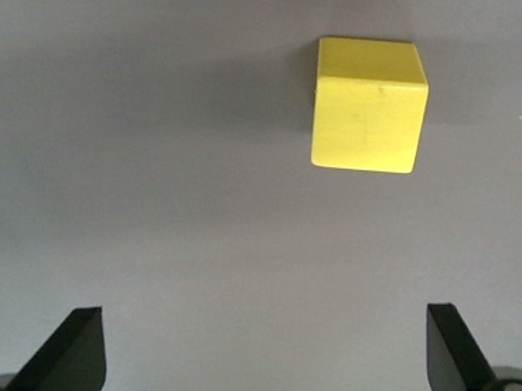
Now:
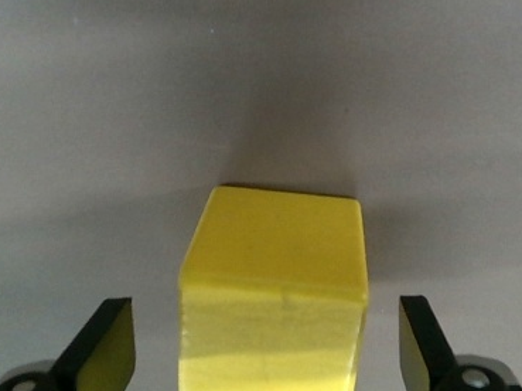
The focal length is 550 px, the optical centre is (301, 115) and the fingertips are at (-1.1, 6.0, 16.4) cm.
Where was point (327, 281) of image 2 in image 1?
[404, 81]
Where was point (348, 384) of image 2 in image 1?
[414, 144]
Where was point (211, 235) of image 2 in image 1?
[330, 60]
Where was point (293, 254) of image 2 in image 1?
[381, 69]
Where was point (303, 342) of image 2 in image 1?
[389, 118]
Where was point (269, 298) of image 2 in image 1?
[371, 89]
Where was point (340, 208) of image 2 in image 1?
[404, 48]
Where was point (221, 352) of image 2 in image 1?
[340, 126]
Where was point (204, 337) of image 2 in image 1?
[330, 117]
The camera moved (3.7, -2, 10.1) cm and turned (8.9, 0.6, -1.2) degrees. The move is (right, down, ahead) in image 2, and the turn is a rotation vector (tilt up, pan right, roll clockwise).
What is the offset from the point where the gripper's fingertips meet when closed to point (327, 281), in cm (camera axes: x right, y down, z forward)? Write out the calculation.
In image 1: (404, 81)
Lens distortion: small
Corrected for the turn = (404, 81) rotated by (-8.9, -0.6, 1.2) degrees = (398, 169)
Disparity in y = 169 - 281 = -112 px
Pixels from centre = 169 - 115 = 54 px
Depth = (focal length · move down - pixels from centre · move ahead) / disparity = (550 · (-2) - 54 · 10.1) / (-112) = (-1100 - 545.4) / (-112) = -1645.4 / (-112) = 14.7 cm
Right of the camera = (x - centre x) · depth / focal length = (327 - 301) · 14.7 / 550 = 0.7 cm
Down from the camera = (y - centre y) · depth / focal length = (281 - 115) · 14.7 / 550 = 4.4 cm
Offset = (right, down, depth) - fingertips = (0.7, 4.4, 14.7) - (-1.1, 6.0, 16.4) = (1.8, -1.6, -1.7) cm
If I closed now, would that point be between the fingertips? maybe
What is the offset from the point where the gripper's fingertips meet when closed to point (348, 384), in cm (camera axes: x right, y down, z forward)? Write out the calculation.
In image 1: (414, 144)
Lens distortion: small
Corrected for the turn = (414, 144) rotated by (-8.9, -0.6, 1.2) degrees = (409, 233)
Disparity in y = 233 - 384 = -151 px
Pixels from centre = 233 - 115 = 118 px
Depth = (focal length · move down - pixels from centre · move ahead) / disparity = (550 · (-2) - 118 · 10.1) / (-151) = (-1100 - 1191.8) / (-151) = -2291.8 / (-151) = 15.2 cm
Right of the camera = (x - centre x) · depth / focal length = (348 - 301) · 15.2 / 550 = 1.3 cm
Down from the camera = (y - centre y) · depth / focal length = (384 - 115) · 15.2 / 550 = 7.4 cm
Offset = (right, down, depth) - fingertips = (1.3, 7.4, 15.2) - (-1.1, 6.0, 16.4) = (2.4, 1.4, -1.2) cm
If I closed now, would that point be between the fingertips? maybe
